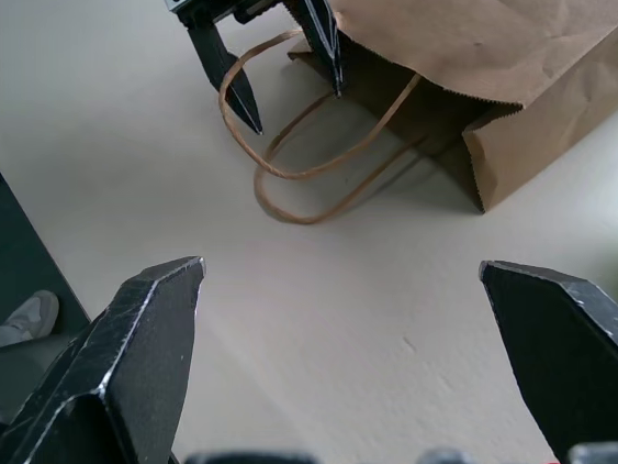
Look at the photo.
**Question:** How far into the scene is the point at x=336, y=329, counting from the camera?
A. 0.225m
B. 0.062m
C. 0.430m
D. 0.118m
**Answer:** A

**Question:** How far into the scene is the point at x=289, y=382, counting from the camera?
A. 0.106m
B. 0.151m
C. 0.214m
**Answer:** C

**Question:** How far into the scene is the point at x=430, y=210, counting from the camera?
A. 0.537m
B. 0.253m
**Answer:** B

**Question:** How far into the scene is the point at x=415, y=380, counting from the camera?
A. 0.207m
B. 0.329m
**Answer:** A

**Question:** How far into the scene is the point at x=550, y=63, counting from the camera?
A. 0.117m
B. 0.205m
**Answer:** B

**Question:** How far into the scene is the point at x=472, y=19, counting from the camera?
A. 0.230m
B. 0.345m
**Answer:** A

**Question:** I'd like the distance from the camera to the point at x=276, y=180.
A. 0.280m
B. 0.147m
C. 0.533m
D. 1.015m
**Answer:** A

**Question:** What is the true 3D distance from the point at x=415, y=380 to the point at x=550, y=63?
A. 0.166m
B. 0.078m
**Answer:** A

